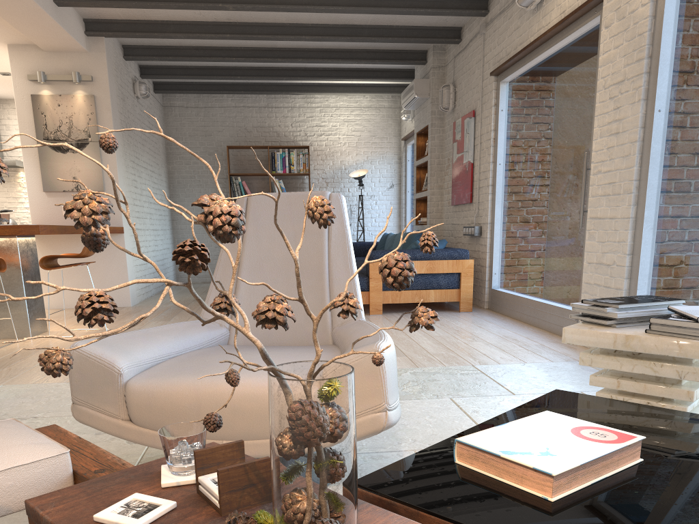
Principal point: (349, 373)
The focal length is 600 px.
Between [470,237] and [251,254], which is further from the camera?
[470,237]

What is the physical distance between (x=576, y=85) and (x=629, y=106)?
96cm

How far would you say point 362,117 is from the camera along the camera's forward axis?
1000 centimetres

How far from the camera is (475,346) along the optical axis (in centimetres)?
434

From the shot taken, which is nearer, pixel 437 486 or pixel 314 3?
pixel 437 486

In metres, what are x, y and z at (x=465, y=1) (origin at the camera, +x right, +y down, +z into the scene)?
(1.13, -3.65, 5.83)

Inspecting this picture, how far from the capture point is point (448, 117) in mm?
7358

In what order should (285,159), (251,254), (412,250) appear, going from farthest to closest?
(285,159) > (412,250) > (251,254)

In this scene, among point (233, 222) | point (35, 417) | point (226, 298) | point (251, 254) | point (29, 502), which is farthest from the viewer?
point (35, 417)

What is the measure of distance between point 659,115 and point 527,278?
2.11 m

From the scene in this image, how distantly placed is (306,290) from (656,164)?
2.47 meters

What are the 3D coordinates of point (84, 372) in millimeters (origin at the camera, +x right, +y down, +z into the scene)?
(-800, 0, 1799)

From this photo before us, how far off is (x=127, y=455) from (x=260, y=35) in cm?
574

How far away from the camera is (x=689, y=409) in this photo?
6.46 ft

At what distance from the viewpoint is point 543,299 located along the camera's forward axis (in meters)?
5.12

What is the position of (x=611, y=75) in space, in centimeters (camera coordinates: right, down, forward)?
(167, -189, 379)

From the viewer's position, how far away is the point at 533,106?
203 inches

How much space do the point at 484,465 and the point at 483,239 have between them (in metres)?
5.40

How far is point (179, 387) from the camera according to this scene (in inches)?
68.8

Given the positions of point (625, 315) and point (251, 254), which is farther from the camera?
point (251, 254)

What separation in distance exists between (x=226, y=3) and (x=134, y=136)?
8.47 ft

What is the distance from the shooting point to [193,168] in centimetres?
988

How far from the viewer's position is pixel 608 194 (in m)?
3.88
